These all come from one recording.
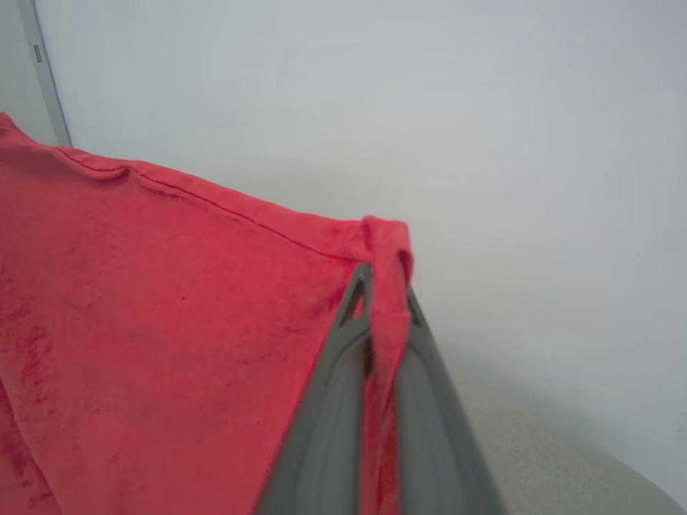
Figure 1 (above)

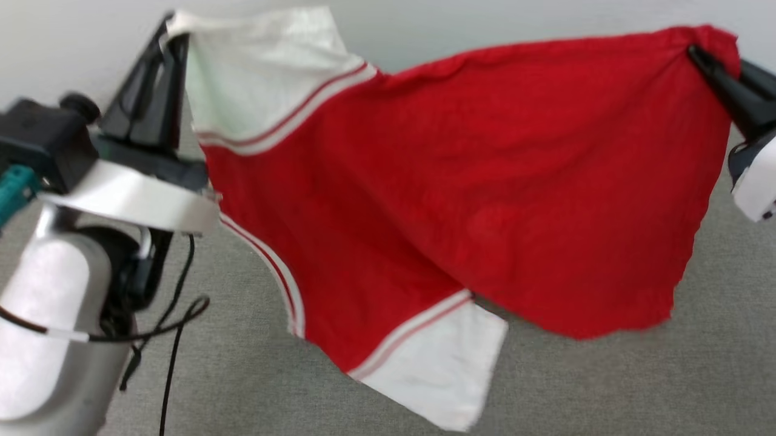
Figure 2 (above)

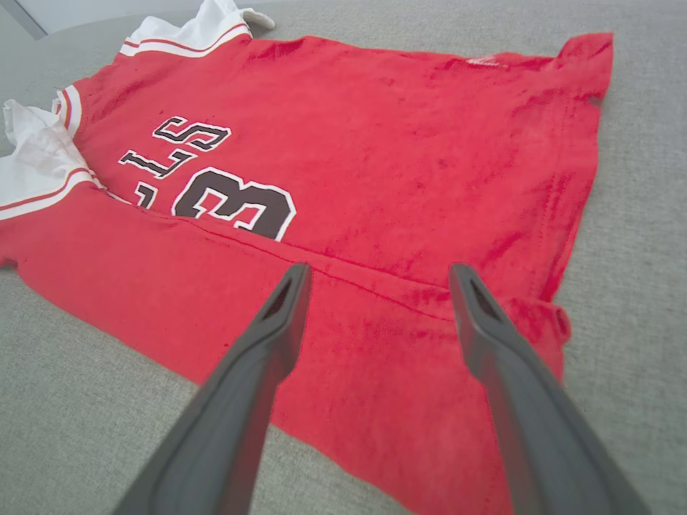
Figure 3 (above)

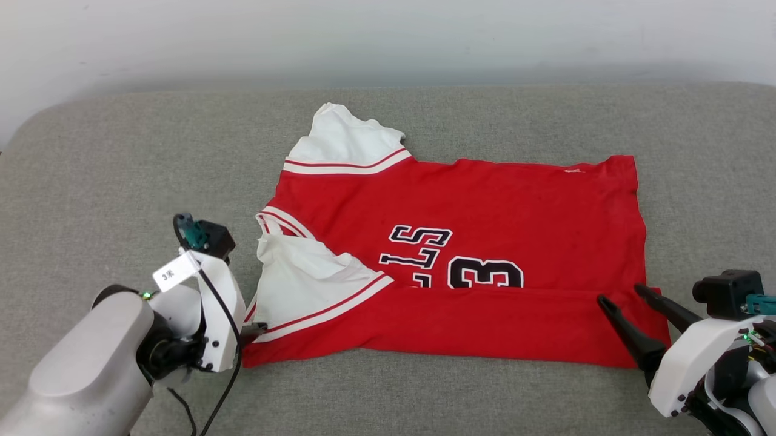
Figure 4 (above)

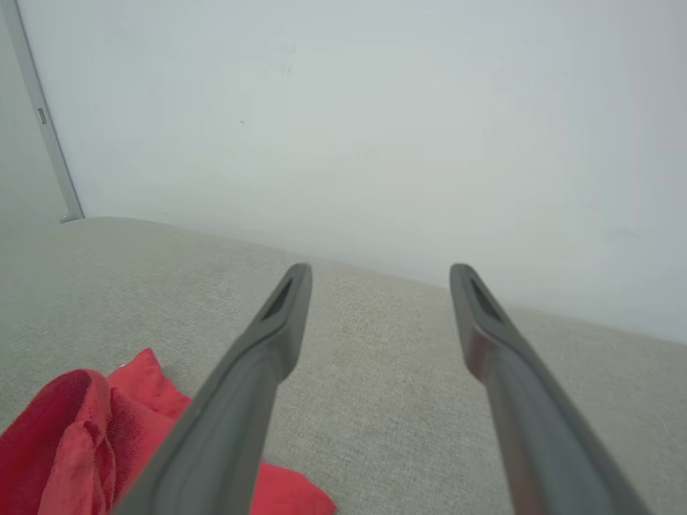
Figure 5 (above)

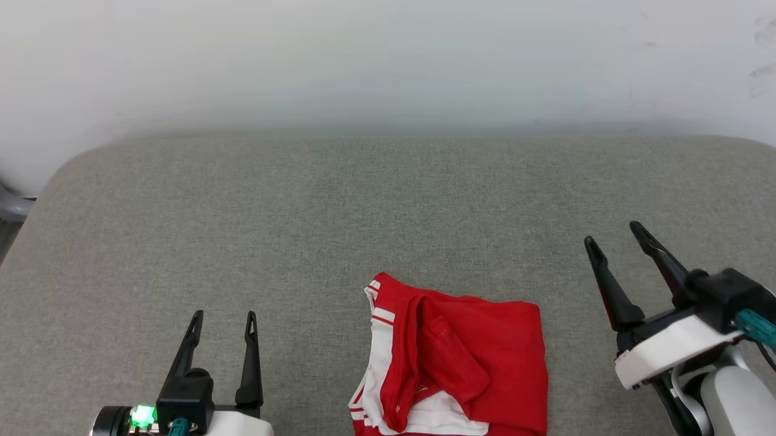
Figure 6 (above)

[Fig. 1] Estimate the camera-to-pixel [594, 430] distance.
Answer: ~51.5 cm
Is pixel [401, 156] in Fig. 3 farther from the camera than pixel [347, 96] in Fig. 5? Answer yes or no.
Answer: no
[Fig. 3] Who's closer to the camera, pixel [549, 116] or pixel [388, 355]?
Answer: pixel [388, 355]
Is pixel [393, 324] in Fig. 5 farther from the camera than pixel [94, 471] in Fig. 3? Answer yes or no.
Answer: yes
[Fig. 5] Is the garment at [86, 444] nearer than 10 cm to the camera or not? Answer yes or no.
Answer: no
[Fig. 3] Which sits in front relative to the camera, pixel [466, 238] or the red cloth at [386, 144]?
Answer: pixel [466, 238]
